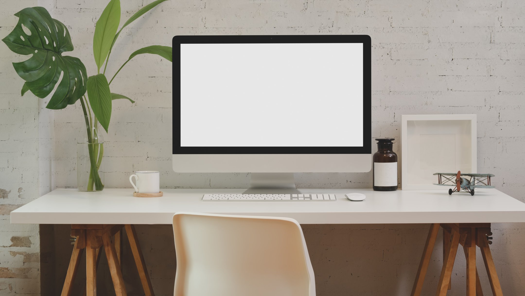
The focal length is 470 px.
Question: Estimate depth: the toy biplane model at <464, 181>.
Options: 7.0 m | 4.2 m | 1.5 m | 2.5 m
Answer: 1.5 m

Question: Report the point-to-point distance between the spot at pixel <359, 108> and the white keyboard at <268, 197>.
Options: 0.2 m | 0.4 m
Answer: 0.4 m

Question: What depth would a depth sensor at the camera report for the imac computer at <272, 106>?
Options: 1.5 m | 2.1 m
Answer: 1.5 m

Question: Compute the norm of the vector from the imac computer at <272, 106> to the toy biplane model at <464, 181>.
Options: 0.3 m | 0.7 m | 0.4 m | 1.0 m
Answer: 0.7 m

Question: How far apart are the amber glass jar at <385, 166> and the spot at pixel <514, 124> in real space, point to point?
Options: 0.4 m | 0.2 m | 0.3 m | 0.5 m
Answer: 0.5 m

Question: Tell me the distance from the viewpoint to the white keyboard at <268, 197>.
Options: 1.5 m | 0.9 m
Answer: 1.5 m

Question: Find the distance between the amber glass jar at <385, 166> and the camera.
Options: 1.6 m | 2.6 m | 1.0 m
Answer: 1.6 m

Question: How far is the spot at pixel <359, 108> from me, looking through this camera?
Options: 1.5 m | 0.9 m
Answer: 1.5 m

